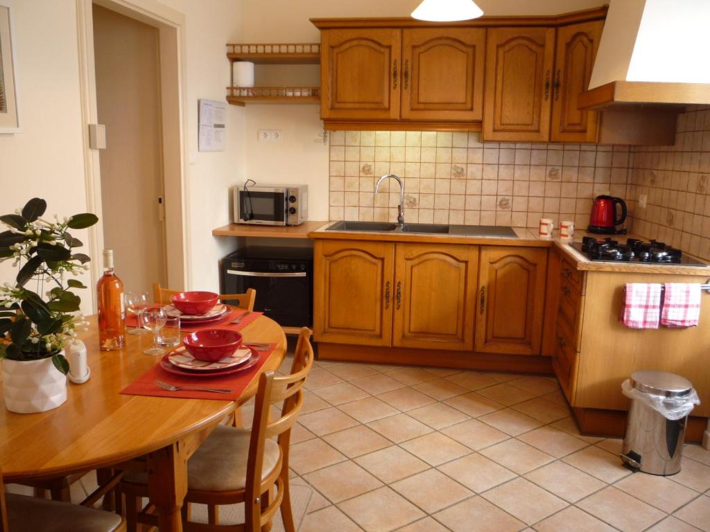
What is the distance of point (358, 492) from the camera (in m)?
2.50

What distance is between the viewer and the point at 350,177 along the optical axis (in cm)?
438

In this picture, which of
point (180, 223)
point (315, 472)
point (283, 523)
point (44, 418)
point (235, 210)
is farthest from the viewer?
point (235, 210)

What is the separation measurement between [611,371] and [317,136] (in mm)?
2485

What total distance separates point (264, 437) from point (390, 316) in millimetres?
2275

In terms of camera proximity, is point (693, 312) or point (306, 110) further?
point (306, 110)

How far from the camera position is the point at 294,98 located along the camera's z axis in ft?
13.3

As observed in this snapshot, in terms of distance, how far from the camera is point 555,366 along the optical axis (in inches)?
143

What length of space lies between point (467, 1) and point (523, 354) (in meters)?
2.16

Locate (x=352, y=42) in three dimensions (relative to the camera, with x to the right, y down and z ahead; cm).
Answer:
(-2, -140, 388)

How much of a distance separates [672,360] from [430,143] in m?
2.09

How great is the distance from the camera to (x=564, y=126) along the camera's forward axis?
376 cm

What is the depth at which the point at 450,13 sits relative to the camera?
2.57 m

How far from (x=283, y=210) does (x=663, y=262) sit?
7.47 feet

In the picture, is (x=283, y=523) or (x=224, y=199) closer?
(x=283, y=523)

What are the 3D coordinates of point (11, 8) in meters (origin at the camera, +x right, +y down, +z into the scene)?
(-1.20, -0.90, 2.17)

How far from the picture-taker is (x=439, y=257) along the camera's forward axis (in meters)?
3.78

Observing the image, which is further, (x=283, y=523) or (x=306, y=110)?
(x=306, y=110)

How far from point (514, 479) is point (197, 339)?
4.96ft

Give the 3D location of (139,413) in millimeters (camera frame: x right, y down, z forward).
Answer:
(-519, 356, 1492)

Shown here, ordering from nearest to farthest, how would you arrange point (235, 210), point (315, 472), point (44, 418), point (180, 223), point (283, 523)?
point (44, 418) < point (283, 523) < point (315, 472) < point (180, 223) < point (235, 210)

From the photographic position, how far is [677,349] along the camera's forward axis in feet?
9.47

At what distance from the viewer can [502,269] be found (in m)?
3.74
